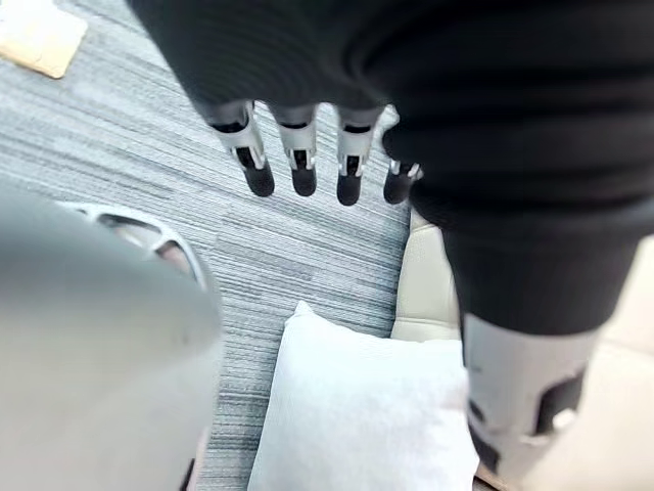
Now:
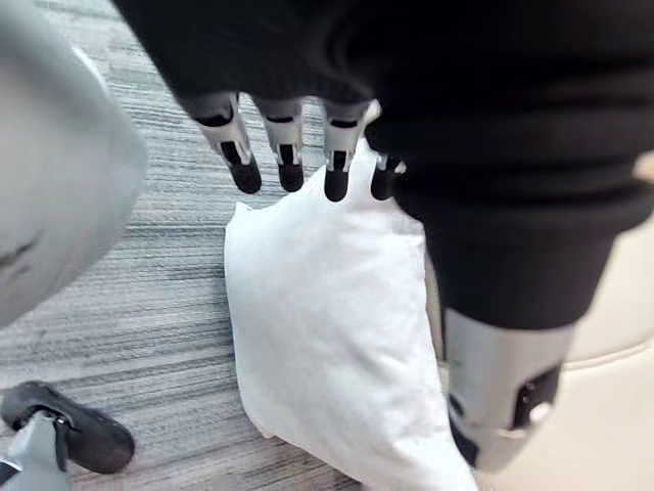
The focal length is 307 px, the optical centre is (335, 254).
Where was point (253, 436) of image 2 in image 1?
out of view
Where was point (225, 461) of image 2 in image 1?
out of view
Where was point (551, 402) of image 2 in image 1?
on the gripper
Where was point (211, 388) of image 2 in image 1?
out of view
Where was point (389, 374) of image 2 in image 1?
out of view
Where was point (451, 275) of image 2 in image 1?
on the gripper
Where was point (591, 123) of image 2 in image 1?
on the gripper
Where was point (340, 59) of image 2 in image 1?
on the gripper
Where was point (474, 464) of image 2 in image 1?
on the gripper
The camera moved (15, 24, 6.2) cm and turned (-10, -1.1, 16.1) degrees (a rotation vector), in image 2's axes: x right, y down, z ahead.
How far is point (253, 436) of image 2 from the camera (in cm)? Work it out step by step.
In image 1: out of view, so can't triangulate
Depth ≈ 53.0 cm
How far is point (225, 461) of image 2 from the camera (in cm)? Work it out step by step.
In image 1: out of view, so can't triangulate
Depth ≈ 51.0 cm
